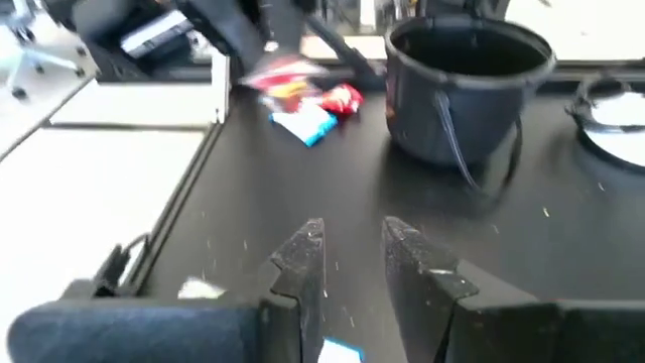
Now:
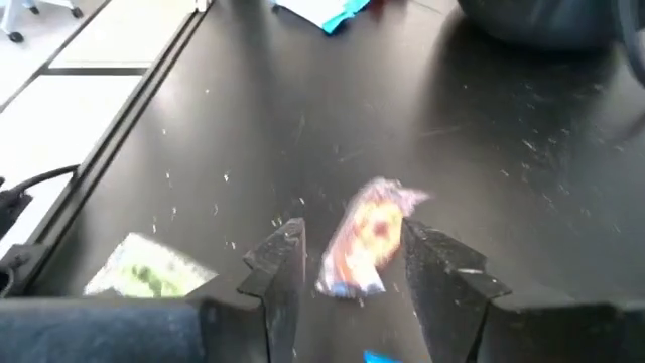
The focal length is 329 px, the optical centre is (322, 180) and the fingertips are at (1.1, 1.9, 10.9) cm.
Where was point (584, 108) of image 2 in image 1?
[461, 200]
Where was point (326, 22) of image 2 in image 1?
[307, 138]
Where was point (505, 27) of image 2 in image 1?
[415, 153]
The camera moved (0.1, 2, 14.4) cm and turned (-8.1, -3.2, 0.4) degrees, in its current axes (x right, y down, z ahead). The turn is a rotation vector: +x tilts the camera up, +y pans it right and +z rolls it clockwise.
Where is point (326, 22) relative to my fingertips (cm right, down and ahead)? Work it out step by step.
Same point in image 1: (307, 138)
Lens distortion: small
Without the rotation = (307, 138) rotated by (8.1, 3.2, -0.4) degrees = (325, 90)
Parallax in y = 90 − 22 = 68 px
Pixels from centre = 90 − 180 = -90 px
Depth = (focal length × move down − pixels from centre × move ahead) ÷ parallax = (329 × 2 − (-90) × 14.4) ÷ 68 = (658 − (-1296)) ÷ 68 = 1954 ÷ 68 = 28.7 cm
Right of the camera = (x − centre x) × depth ÷ focal length = (326 − 322) × 28.7 ÷ 329 = 0.3 cm
Down from the camera = (y − centre y) × depth ÷ focal length = (22 − 180) × 28.7 ÷ 329 = -13.8 cm
Offset = (right, down, depth) − fingertips = (0.3, -13.8, 28.7) − (1.1, 1.9, 10.9) = (-0.8, -15.7, 17.8) cm
Would closing now pinch that exact spot? no
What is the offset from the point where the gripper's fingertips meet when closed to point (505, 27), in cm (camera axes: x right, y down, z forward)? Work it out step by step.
Same point in image 1: (415, 153)
Lens distortion: small
Without the rotation = (415, 153) rotated by (8.1, 3.2, -0.4) degrees = (437, 104)
Parallax in y = 104 − 27 = 77 px
Pixels from centre = 104 − 180 = -76 px
Depth = (focal length × move down − pixels from centre × move ahead) ÷ parallax = (329 × 2 − (-76) × 14.4) ÷ 77 = (658 − (-1094.4)) ÷ 77 = 1752.4 ÷ 77 = 22.8 cm
Right of the camera ≈ 12.9 cm
Down from the camera ≈ -10.6 cm
Offset = (right, down, depth) − fingertips = (12.9, -10.6, 22.8) − (1.1, 1.9, 10.9) = (11.8, -12.5, 11.9) cm
Would closing now pinch that exact spot? no
